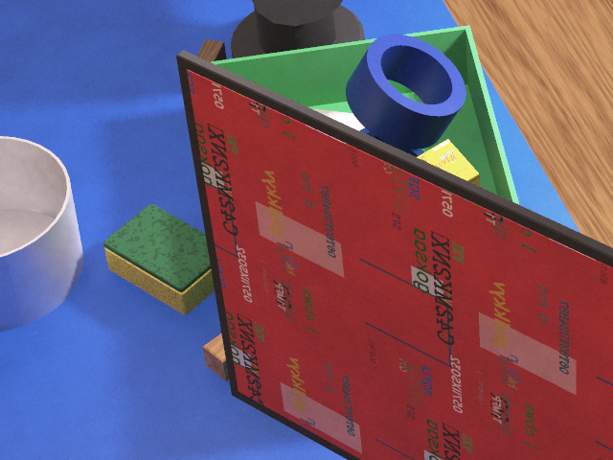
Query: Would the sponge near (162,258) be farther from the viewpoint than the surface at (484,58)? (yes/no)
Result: no
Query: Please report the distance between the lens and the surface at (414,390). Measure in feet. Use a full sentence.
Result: The surface at (414,390) lies at roughly 5.1 feet from the camera.
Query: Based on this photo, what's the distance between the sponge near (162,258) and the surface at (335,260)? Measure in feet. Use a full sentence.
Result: The sponge near (162,258) and the surface at (335,260) are 1.6 feet apart.
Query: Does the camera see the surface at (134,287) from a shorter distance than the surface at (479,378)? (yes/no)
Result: no
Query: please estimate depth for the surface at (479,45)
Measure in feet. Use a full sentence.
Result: The surface at (479,45) appears at a camera distance of 12.1 feet.
